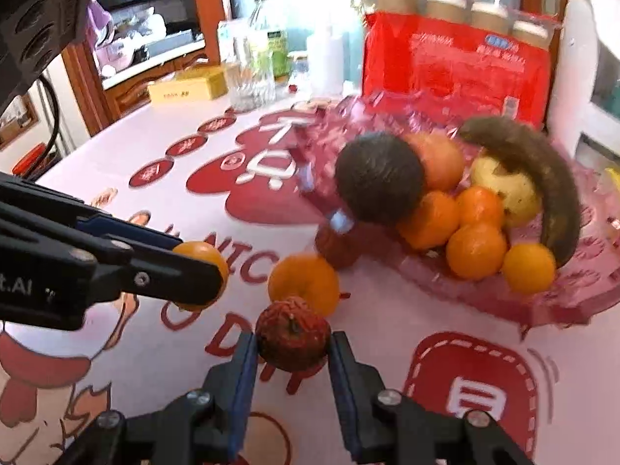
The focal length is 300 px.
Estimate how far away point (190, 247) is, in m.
0.13
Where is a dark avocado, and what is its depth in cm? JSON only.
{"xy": [380, 176], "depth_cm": 14.9}
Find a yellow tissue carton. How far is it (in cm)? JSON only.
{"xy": [201, 82], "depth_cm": 47.6}
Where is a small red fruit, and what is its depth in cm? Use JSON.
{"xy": [292, 334], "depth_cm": 11.2}
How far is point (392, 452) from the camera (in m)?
0.06
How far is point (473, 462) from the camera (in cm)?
5.0
